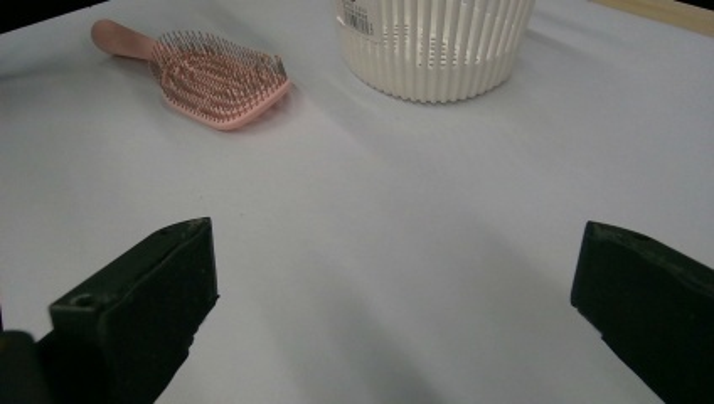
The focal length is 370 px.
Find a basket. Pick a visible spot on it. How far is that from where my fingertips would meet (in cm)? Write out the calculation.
Where the fingertips would meet: pixel (385, 229), depth ~ 11.2 cm
Basket: pixel (436, 46), depth ~ 23.6 cm
Ahead = object depth - fingertip depth = 23.6 - 11.2 = 12.4 cm
Right of the fingertips ~ 4.4 cm
Down from the fingertips ~ -11.0 cm
Straight-line distance = sqrt(ahead**2 + right**2 + down**2) = sqrt(12.4**2 + 4.4**2 + (-11.0)**2) = 17.1 cm
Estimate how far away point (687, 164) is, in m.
0.217
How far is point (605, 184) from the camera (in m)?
0.213
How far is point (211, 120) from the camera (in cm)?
26.7
